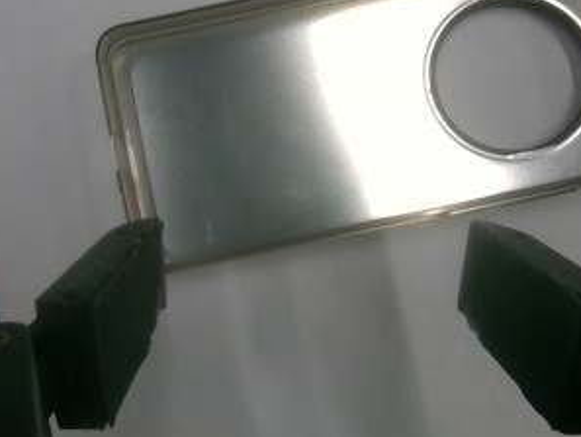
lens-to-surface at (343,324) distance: 14.0 centimeters.
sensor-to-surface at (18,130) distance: 13.7 centimeters.
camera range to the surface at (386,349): 14.0 centimeters.
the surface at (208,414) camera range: 13.7 centimeters.
